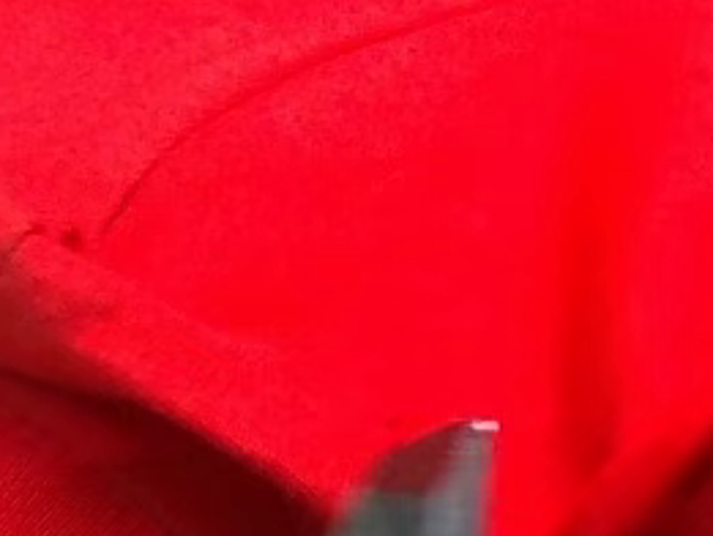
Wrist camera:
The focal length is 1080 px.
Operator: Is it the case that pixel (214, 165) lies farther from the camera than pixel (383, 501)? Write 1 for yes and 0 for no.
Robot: 1
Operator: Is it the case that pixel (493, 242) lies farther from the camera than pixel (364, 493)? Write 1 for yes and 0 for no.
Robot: 1
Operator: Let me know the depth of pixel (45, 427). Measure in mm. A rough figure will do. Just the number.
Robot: 104
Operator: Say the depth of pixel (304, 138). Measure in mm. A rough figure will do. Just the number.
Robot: 124
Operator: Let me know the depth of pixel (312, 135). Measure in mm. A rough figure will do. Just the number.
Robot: 124
